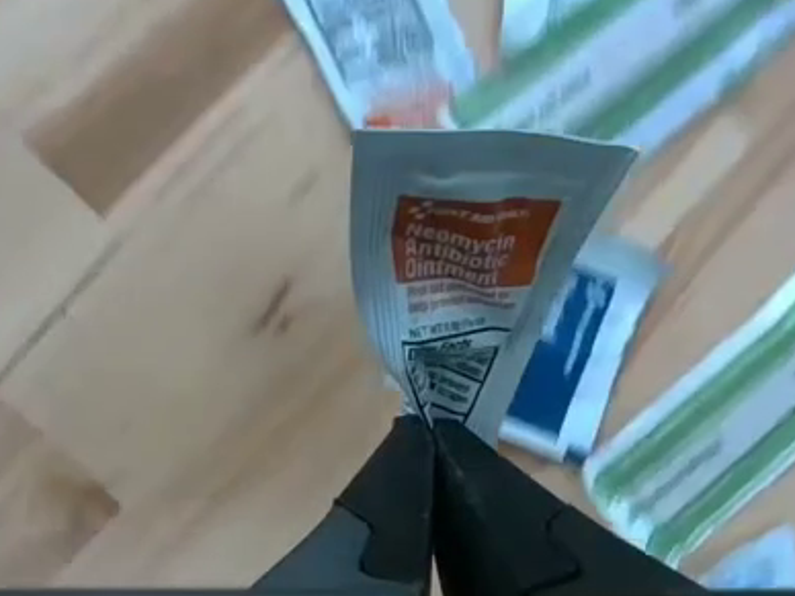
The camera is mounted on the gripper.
### For a person standing where the camera is and facing the same way, which hand, right or left, is farther from the dark-blue label seen at (546, 388)?
left

### If a loop walks image rows from top to bottom, which of the dark-blue label seen at (546, 388) or the orange label seen at (474, 242) does it hit first?
the orange label

